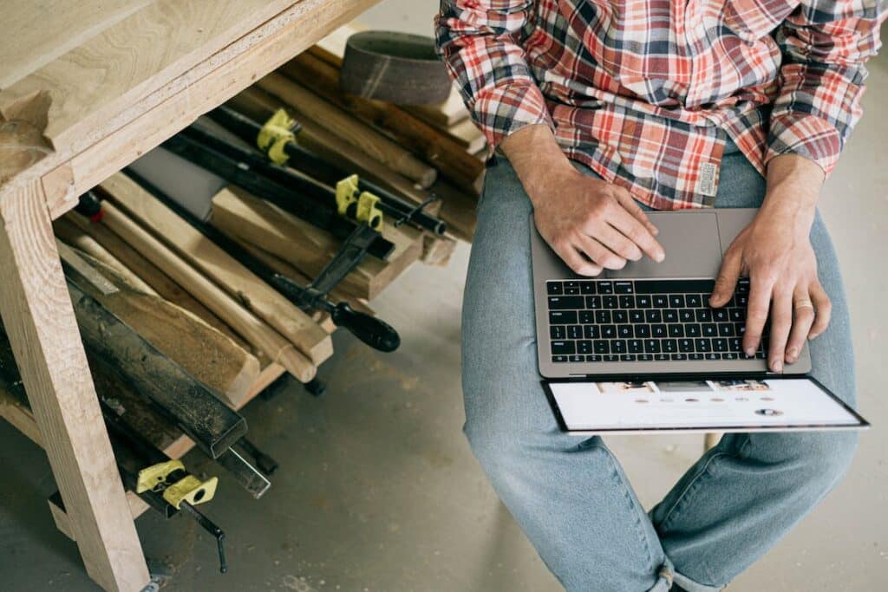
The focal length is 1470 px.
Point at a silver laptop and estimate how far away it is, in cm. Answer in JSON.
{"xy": [667, 341], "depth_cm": 160.0}
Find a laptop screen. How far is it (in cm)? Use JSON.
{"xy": [700, 406], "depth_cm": 154.5}
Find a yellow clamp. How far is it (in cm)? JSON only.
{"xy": [358, 202], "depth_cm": 196.3}
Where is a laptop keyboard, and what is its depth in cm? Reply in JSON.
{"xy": [645, 322], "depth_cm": 160.8}
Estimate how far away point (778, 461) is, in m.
1.64
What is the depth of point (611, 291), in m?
1.62
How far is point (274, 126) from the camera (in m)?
2.06
